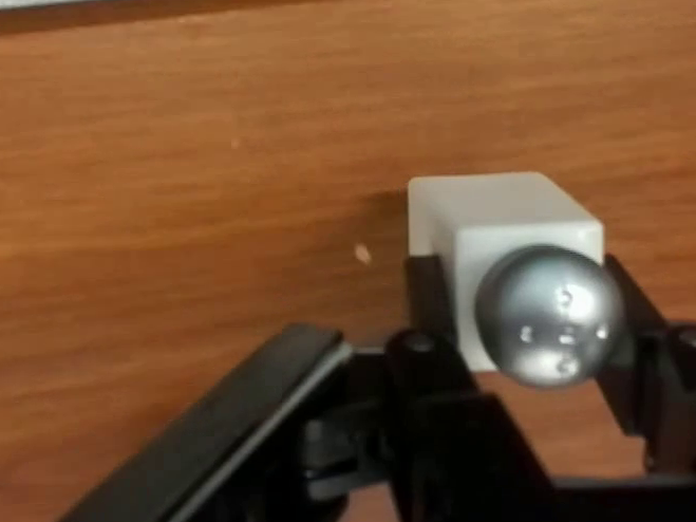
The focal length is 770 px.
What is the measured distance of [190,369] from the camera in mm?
233

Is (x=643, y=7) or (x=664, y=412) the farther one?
(x=643, y=7)

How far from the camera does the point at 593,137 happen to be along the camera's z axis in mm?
224

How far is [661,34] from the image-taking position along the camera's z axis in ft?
0.715

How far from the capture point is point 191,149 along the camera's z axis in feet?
0.710

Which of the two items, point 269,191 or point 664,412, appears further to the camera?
point 269,191

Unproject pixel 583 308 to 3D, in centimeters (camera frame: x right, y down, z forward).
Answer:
(4.4, 0.9, 14.3)

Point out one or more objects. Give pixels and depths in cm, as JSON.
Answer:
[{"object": "silver cap", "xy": [549, 316], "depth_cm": 14.2}]

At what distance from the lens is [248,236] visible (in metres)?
0.224

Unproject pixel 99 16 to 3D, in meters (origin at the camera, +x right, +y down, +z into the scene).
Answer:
(-0.066, -0.065, 0.208)

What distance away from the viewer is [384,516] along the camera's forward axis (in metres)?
0.257

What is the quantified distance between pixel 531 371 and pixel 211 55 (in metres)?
0.124

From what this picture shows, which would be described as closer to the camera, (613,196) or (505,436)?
(505,436)

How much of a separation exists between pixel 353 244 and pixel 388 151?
2.9 cm

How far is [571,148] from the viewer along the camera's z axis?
0.224 m

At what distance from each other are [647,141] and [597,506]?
15.9 centimetres

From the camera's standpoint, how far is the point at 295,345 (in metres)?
0.121

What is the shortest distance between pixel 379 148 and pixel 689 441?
0.135m
